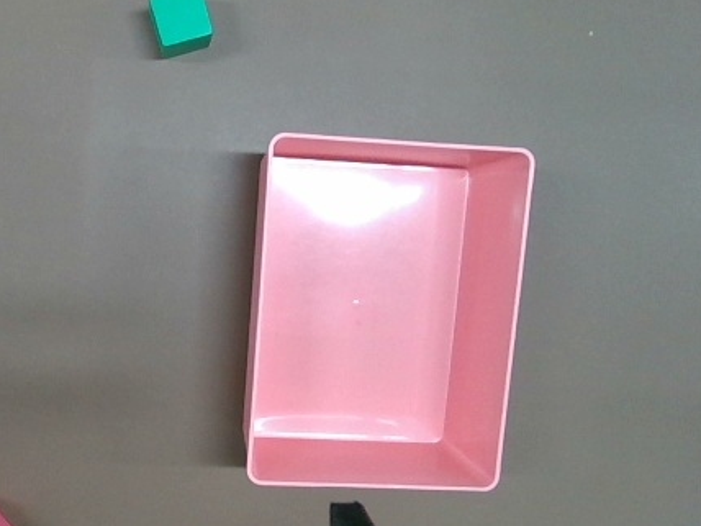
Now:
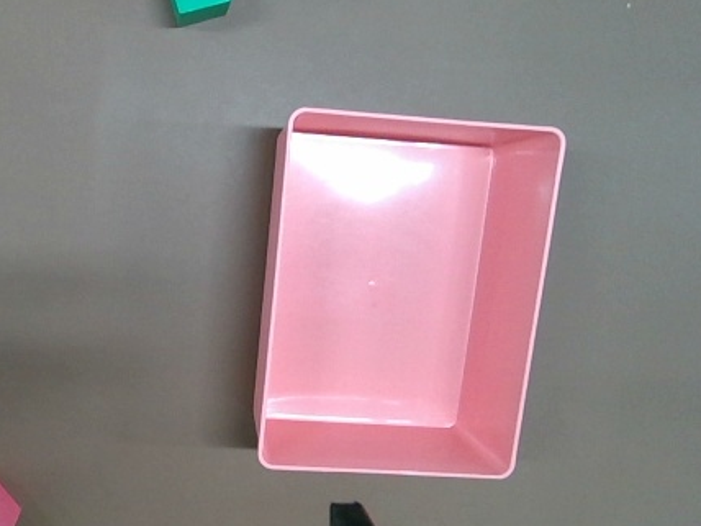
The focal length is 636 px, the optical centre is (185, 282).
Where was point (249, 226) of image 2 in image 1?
[235, 249]
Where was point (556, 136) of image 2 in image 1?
[525, 157]
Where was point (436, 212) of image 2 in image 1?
[415, 231]
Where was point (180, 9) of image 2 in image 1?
[165, 41]
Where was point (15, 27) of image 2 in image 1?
[7, 61]
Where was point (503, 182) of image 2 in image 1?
[479, 202]
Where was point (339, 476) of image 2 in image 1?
[329, 492]
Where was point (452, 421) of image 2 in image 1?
[439, 436]
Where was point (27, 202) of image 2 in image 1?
[19, 228]
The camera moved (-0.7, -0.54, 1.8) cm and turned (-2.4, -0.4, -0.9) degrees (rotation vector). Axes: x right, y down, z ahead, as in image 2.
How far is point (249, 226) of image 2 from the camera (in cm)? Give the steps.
In image 1: (235, 249)
Lens distortion: small
Without the rotation = (235, 249) rotated by (2.4, 0.4, 0.9) degrees = (240, 223)
Parallax in x = 240 - 249 = -9 px, too small to triangulate
Depth by eye ≈ 64.2 cm
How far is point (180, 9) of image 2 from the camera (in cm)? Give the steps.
In image 1: (165, 41)
Lens distortion: small
Without the rotation = (165, 41) rotated by (2.4, 0.4, 0.9) degrees = (173, 10)
Parallax in x = 173 - 180 = -7 px, too small to triangulate
Depth by eye ≈ 56.1 cm
